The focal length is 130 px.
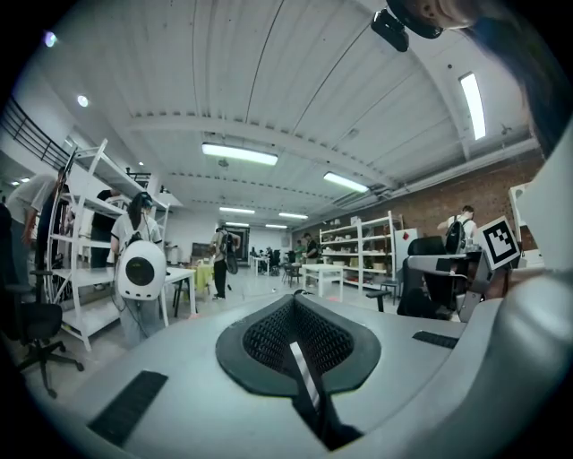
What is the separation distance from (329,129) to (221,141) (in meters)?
1.83

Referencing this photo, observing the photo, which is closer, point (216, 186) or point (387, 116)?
point (387, 116)

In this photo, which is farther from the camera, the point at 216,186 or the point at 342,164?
the point at 216,186

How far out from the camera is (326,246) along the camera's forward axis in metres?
5.42

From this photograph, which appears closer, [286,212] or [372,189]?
[372,189]

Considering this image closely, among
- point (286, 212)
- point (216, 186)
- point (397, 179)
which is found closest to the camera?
point (397, 179)

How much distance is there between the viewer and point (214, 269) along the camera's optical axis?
261.7cm

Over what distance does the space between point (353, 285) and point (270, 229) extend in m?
4.00

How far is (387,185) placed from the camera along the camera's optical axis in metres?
2.90

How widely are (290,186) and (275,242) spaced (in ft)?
9.86

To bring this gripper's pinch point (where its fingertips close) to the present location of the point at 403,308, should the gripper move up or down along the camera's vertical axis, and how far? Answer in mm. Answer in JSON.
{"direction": "down", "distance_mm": 676}

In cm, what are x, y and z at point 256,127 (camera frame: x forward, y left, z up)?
(176.6, 50.2, 155.4)

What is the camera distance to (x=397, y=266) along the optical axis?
2534 mm

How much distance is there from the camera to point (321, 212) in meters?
5.66

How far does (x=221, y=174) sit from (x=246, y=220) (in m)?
3.01

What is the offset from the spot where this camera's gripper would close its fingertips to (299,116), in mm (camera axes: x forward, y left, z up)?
(1492, -135, 1664)

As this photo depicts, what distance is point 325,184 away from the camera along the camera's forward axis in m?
3.59

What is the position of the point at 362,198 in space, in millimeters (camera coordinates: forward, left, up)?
(3700, -2153, 913)

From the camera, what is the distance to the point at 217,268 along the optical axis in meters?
2.60

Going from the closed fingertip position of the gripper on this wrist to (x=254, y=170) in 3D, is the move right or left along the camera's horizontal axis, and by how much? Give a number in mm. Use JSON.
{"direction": "left", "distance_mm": 829}

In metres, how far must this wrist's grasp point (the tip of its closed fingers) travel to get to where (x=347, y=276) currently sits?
4.65

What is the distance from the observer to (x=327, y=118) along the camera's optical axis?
1.61 meters

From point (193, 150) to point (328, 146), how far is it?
8.468ft

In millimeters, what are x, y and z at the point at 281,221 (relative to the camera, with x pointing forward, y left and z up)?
(6105, 352, 338)

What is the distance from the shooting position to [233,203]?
200.38 inches

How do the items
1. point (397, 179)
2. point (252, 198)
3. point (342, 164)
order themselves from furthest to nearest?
point (252, 198)
point (397, 179)
point (342, 164)

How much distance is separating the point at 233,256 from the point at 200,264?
2.558ft
